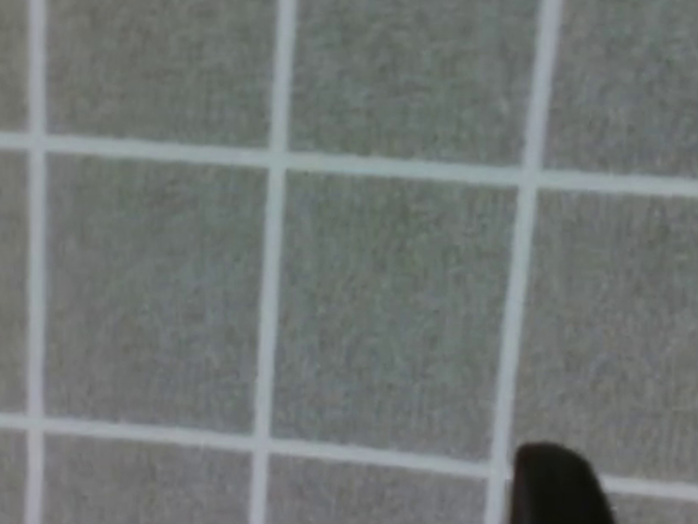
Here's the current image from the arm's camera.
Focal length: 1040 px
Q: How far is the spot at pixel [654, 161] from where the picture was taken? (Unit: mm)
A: 157
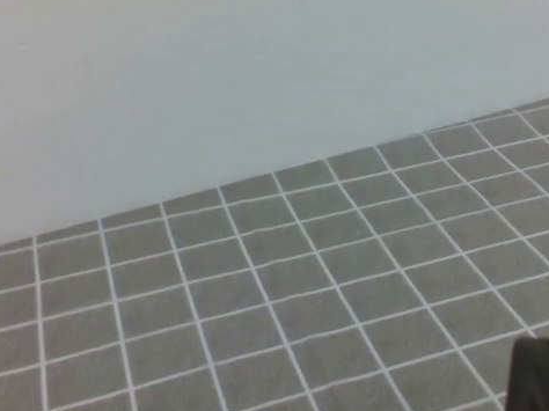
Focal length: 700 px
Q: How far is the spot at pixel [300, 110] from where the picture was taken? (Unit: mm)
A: 540
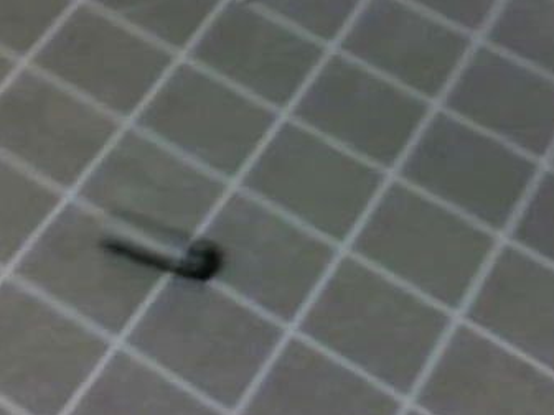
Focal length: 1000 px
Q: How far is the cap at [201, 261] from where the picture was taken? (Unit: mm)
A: 364
